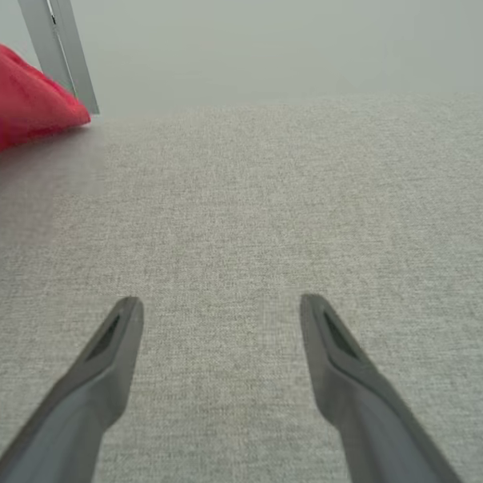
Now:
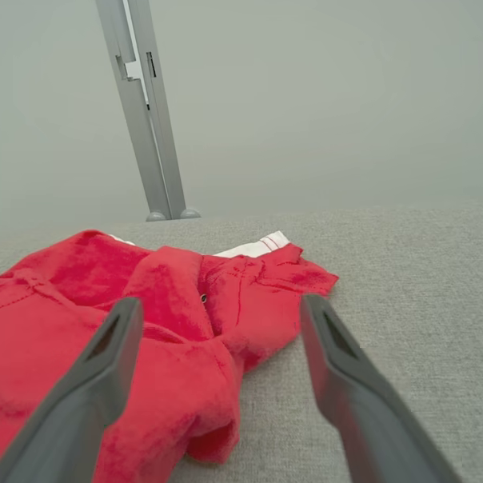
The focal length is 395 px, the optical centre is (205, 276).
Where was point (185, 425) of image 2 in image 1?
moved
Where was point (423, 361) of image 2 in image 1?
[303, 229]
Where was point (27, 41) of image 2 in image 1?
out of view
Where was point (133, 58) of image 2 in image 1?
out of view
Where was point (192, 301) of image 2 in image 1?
moved
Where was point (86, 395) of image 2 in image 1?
on the gripper
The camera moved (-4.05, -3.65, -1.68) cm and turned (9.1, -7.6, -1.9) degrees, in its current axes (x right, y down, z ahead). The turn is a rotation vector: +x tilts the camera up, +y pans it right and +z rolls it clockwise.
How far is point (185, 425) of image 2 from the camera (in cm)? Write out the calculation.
Match in image 1: it moved, so can't triangulate
Depth ~ 14.3 cm
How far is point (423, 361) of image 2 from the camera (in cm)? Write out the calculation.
Match in image 1: (303, 229)
Lens distortion: small
With the camera's turn undone = (303, 229) rotated by (-9.1, 7.6, 1.9) degrees = (361, 296)
Shift in y = 296 - 361 = -65 px
Pixels from centre = 296 - 276 = 20 px
Depth = (focal length * move down - pixels from centre * move ahead) / shift = (395 * (-3.65) - 20 * (-1.68)) / (-65) = (-1441.75 - (-33.6)) / (-65) = -1408.15 / (-65) = 21.7 cm
